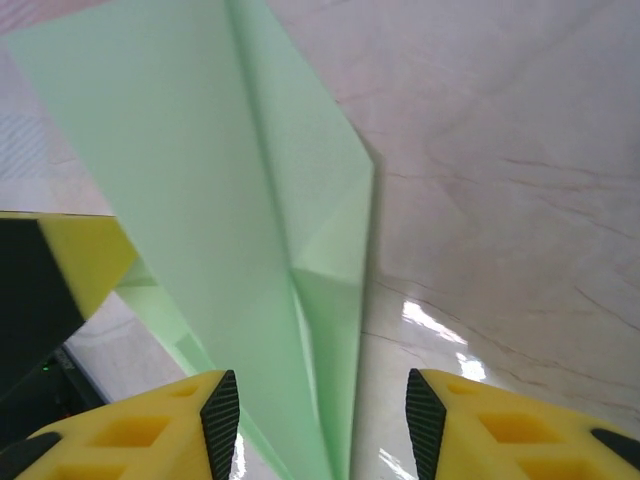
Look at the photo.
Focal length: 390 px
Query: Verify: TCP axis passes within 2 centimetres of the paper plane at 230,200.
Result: No
